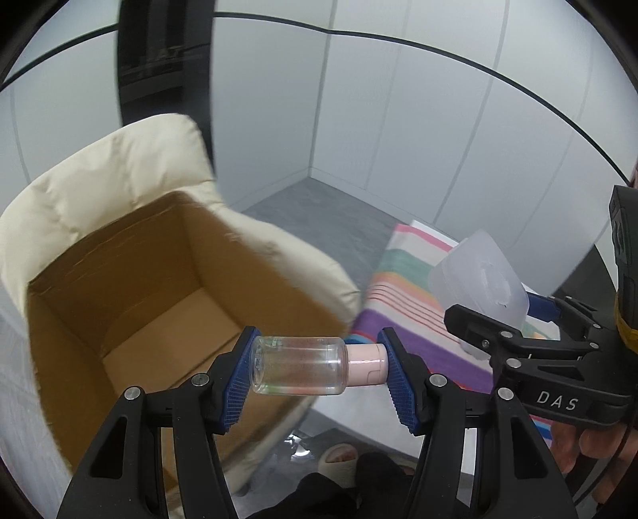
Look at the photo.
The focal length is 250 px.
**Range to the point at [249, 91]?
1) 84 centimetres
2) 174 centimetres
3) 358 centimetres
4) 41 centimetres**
1) 84 centimetres

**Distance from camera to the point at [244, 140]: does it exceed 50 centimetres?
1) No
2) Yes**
2) Yes

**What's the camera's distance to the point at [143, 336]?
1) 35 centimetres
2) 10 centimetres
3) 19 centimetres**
1) 35 centimetres

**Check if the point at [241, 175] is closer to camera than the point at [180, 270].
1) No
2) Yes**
1) No

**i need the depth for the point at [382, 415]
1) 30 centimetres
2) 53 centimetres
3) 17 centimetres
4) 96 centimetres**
1) 30 centimetres

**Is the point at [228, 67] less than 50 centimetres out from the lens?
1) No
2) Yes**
1) No

